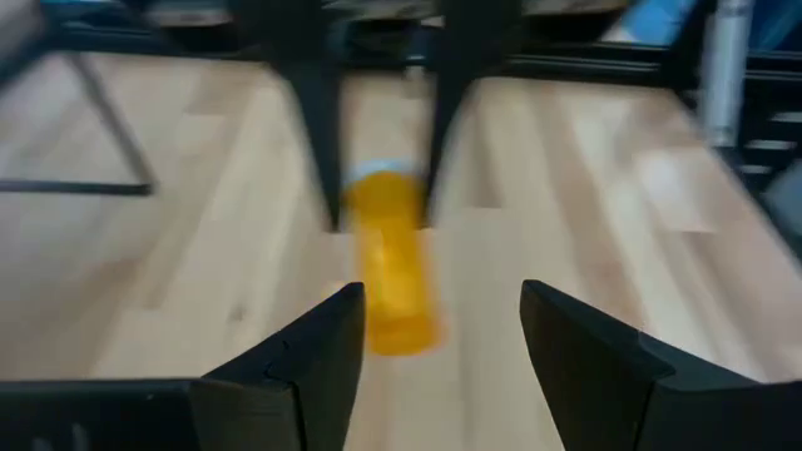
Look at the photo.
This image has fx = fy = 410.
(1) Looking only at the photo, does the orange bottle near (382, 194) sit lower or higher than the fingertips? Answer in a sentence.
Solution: The orange bottle near (382, 194) is higher in the photo.
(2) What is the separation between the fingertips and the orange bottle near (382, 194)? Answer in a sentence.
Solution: The orange bottle is located 0.040 metres from the end effector's fingertips.
